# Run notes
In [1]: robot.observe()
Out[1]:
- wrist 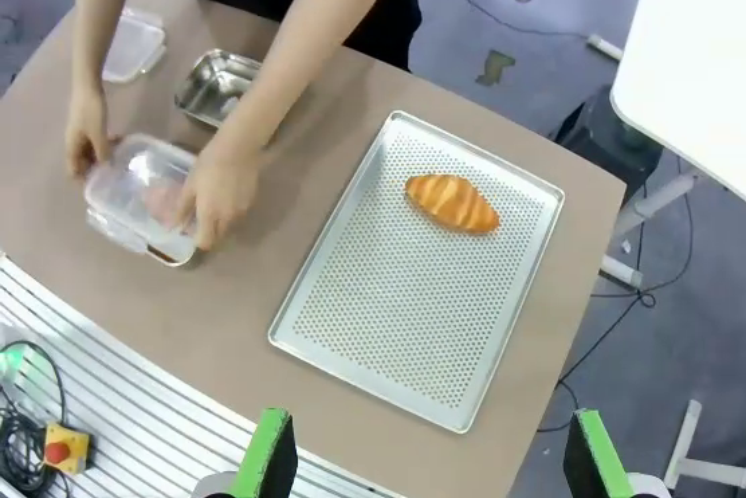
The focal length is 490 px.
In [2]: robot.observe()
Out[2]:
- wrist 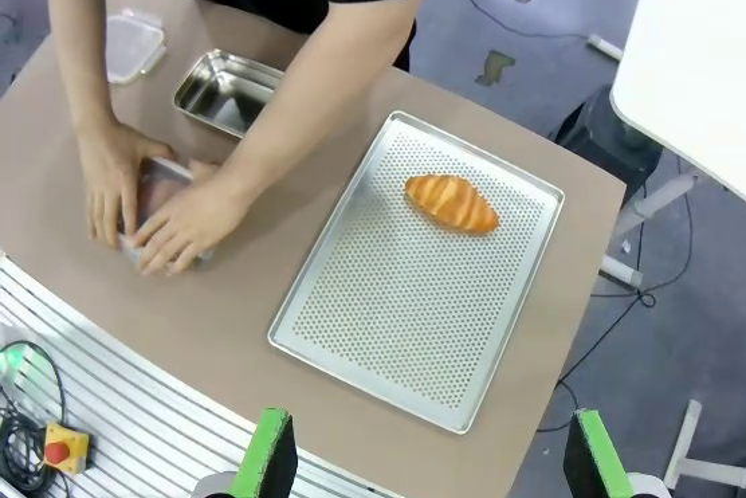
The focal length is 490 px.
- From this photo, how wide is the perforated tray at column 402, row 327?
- About 30.8 cm
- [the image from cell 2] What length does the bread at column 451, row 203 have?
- About 12.8 cm
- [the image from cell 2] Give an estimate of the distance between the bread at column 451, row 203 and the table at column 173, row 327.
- About 44.0 cm
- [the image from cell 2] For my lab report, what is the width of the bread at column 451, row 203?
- About 7.5 cm
